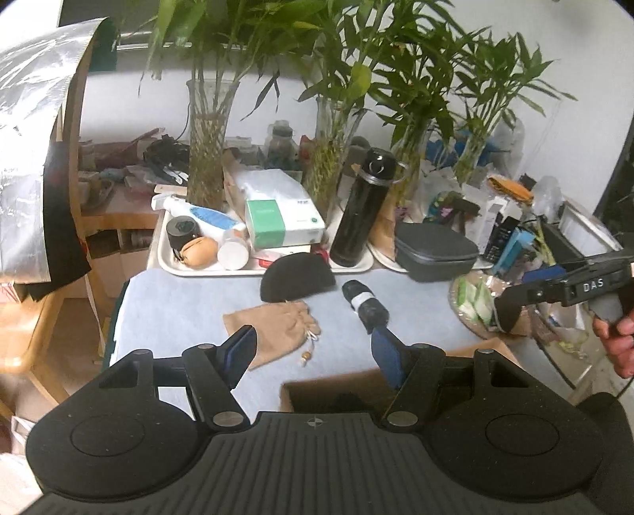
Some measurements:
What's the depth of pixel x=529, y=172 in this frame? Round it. Approximately 117cm.
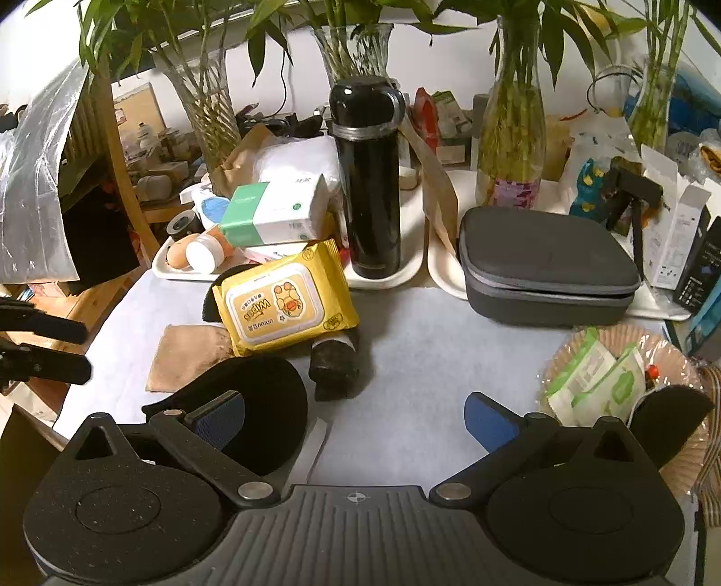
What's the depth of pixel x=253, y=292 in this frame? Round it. Approximately 32cm.
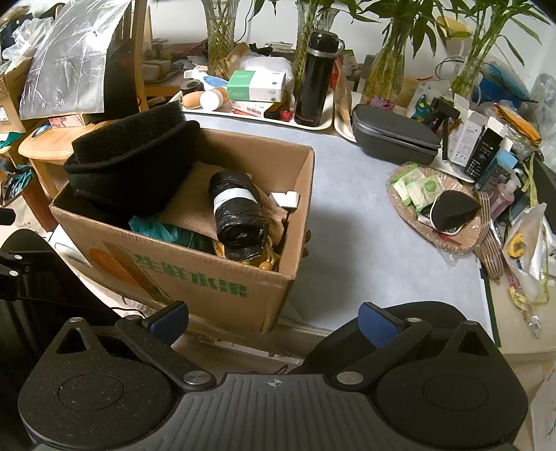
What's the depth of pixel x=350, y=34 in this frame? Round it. Approximately 82cm.
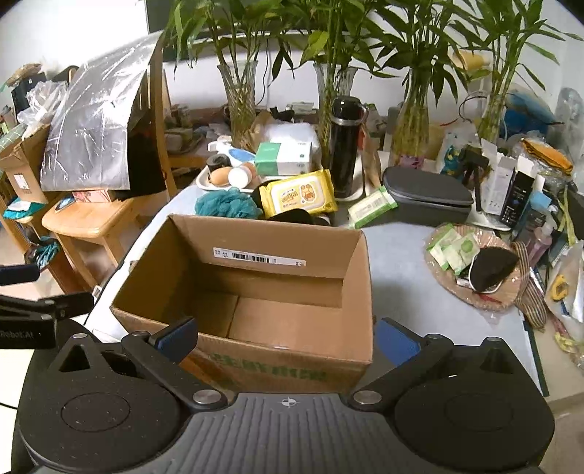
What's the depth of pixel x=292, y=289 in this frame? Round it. Approximately 41cm.
